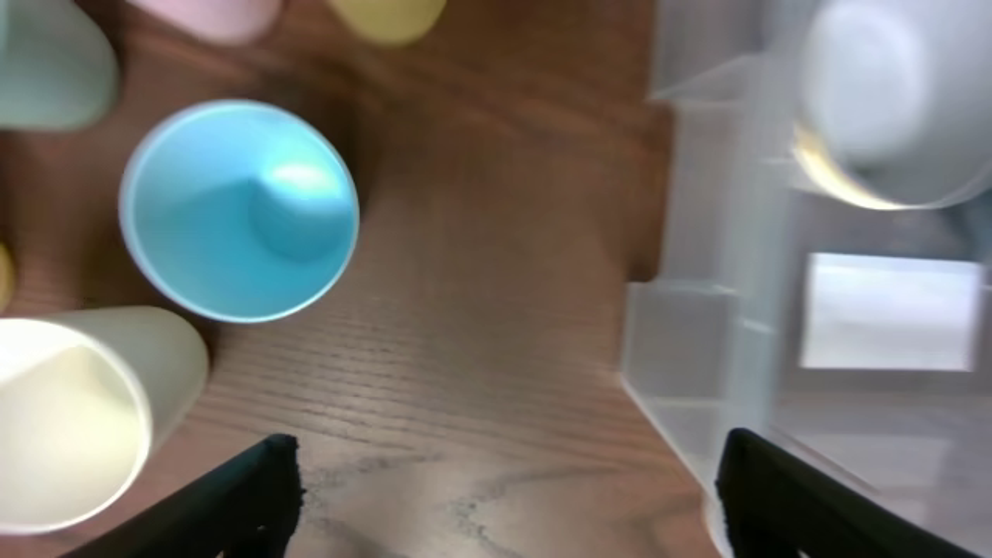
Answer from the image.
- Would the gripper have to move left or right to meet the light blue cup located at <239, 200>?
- Left.
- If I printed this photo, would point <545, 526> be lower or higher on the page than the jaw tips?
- Lower.
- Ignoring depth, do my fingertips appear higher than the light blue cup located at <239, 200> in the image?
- No.
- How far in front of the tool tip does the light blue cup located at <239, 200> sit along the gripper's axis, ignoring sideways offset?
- Around 15.5 centimetres.
